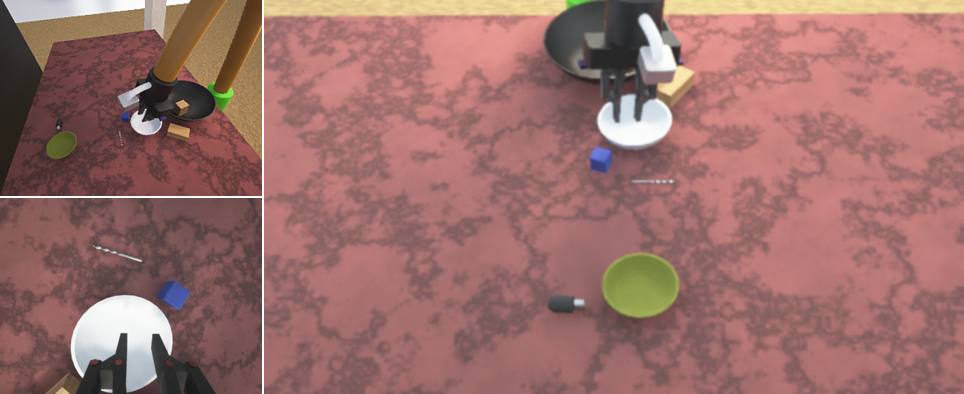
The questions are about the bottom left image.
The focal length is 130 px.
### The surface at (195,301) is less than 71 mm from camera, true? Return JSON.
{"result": false}

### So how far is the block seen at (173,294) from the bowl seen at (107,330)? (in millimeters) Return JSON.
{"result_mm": 82}

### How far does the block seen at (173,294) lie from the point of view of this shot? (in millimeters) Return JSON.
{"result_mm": 140}

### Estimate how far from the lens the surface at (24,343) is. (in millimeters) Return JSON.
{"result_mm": 142}

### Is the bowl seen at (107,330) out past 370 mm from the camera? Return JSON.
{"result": false}

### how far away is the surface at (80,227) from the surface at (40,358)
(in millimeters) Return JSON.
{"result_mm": 148}

